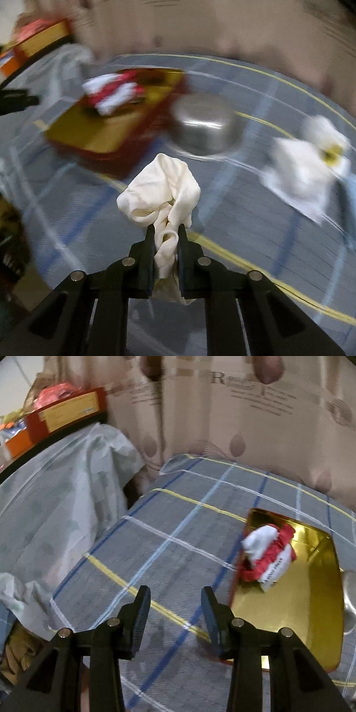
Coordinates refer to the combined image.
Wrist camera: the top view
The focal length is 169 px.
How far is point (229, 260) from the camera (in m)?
0.143
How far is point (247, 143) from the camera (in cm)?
21.5
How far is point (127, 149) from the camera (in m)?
0.188
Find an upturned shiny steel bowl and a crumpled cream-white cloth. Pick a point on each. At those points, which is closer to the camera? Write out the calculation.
Upturned shiny steel bowl: at (205, 129), depth ≈ 19.2 cm
Crumpled cream-white cloth: at (160, 191), depth ≈ 11.0 cm
Compare the depths: 11.0 < 19.2
Answer: crumpled cream-white cloth
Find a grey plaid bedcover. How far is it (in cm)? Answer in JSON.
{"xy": [235, 227], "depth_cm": 15.9}
